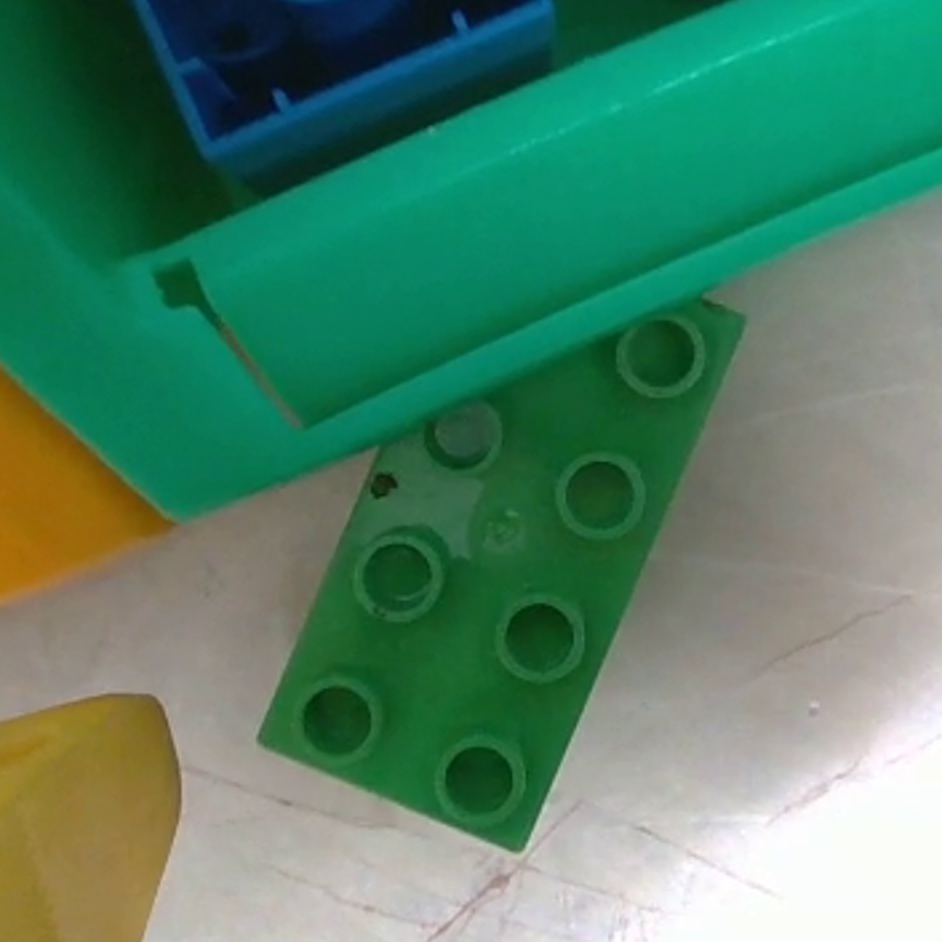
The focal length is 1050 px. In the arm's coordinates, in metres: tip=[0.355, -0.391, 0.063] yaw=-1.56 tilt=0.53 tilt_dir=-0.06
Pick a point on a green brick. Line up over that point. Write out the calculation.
Green brick: at (511, 583)
Going straight down, the gripper lands at: (599, 687)
Offset right in the picture ≈ -0.010 m
Offset up in the picture ≈ 0.012 m
Picture right, in the arm's axes = (cos(yaw), sin(yaw)) = (cos(-1.56), sin(-1.56)) = (0.011, -1.000)
Picture up, in the arm's axes = (-sin(yaw), cos(yaw)) = (1.000, 0.011)
Move = offset right × picture right + offset up × picture up = -0.010 × (0.011, -1.000) + 0.012 × (1.000, 0.011) = (0.012, 0.010) m
New position = tip + move = (0.355, -0.391) + (0.012, 0.010) = (0.367, -0.381) m
Length of the move = √(0.012² + 0.010²) = 0.016 m
Lined up before the move (within 0.02 m)? 0.016 < 0.02, so yes
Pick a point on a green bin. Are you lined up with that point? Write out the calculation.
Green bin: at (697, 169)
Going straight down, the gripper lands at: (599, 687)
Offset right in the picture ≈ 0.009 m
Offset up in the picture ≈ 0.052 m
Picture right, in the arm's axes = (cos(yaw), sin(yaw)) = (cos(-1.56), sin(-1.56)) = (0.011, -1.000)
Picture up, in the arm's axes = (-sin(yaw), cos(yaw)) = (1.000, 0.011)
Move = offset right × picture right + offset up × picture up = 0.009 × (0.011, -1.000) + 0.052 × (1.000, 0.011) = (0.052, -0.008) m
New position = tip + move = (0.355, -0.391) + (0.052, -0.008) = (0.407, -0.399) m
Length of the move = √(0.052² + (-0.008)²) = 0.053 m
Lined up (within 0.02 m)? 0.053 ≥ 0.02, so no
